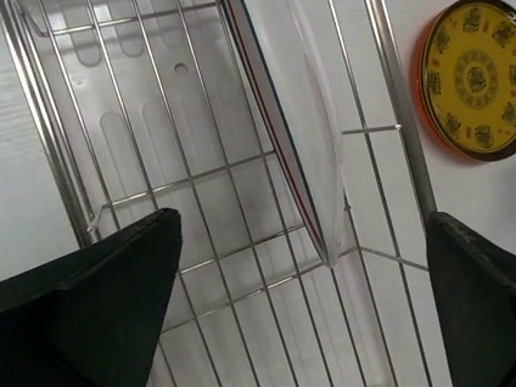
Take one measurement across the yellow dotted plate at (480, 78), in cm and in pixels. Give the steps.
Actual size ≈ 14.9 cm
Edge pixels: (454, 5), (509, 156)
Apparent size = √((509 - 454)² + (156 - 5)²) = 161 px
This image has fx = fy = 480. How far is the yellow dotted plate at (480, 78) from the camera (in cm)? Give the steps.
Depth = focal length · actual size / apparent size = 480 · 14.9 / 161 = 44.4 cm
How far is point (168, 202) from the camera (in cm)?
34.3
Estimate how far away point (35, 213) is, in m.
0.315
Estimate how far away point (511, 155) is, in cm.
45.0
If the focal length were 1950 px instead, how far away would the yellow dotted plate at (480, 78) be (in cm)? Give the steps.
Depth = focal length · actual size / apparent size = 1950 · 14.9 / 161 = 180.5 cm
